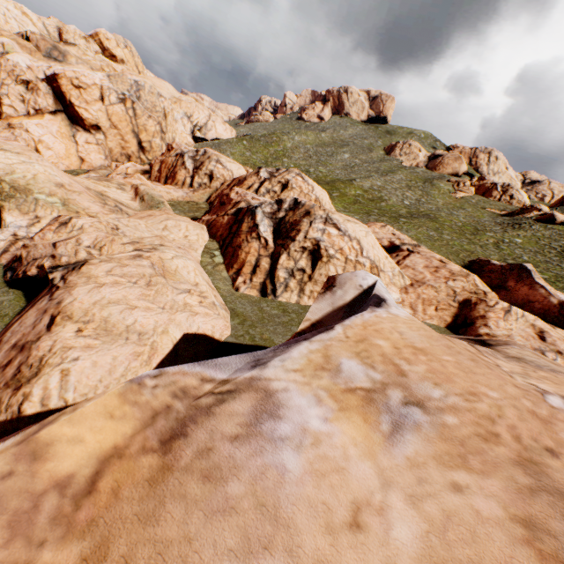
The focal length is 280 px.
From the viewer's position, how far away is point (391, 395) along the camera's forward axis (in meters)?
3.79

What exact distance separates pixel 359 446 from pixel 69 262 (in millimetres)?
15350

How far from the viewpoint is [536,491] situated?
2.91m

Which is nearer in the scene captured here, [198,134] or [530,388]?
[530,388]

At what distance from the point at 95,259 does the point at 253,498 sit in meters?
14.5

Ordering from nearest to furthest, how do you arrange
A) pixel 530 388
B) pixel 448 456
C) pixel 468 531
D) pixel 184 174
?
pixel 468 531, pixel 448 456, pixel 530 388, pixel 184 174

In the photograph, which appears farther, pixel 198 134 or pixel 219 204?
pixel 198 134

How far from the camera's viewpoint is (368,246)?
20109mm

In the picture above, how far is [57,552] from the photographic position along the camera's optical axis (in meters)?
2.12

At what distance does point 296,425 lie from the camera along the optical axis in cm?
319

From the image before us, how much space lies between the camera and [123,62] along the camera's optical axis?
224 feet

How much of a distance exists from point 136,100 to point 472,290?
62444 millimetres

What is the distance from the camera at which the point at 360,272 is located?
8875 millimetres

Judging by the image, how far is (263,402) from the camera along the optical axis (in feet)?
11.4

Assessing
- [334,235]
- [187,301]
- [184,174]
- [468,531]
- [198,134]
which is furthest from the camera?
[198,134]

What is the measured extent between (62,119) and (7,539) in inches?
2568

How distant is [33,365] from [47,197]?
16.7 m

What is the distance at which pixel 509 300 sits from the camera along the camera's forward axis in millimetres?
21344

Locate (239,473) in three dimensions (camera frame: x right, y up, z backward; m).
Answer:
(-0.41, -1.83, -2.69)

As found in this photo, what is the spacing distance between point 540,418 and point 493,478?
1481mm

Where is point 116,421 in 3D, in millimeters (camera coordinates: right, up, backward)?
(-1657, -1401, -2828)

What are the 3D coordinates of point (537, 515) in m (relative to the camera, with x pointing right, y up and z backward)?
(2.46, -2.25, -2.71)
